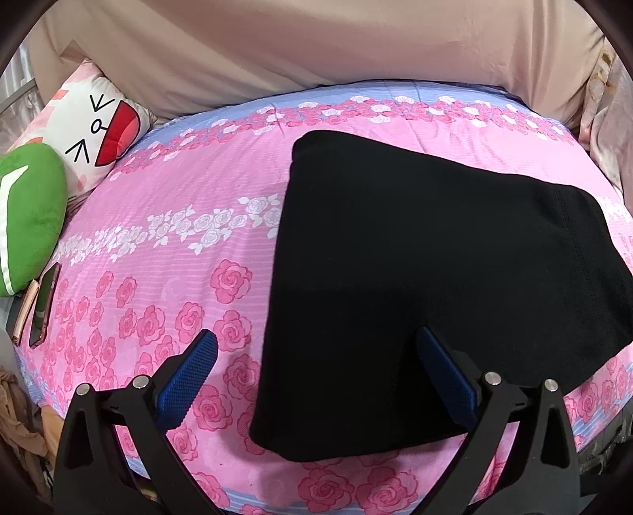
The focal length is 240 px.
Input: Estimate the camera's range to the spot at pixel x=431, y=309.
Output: I'd estimate 0.120 meters.
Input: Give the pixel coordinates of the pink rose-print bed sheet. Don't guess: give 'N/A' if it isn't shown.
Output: x=158, y=246
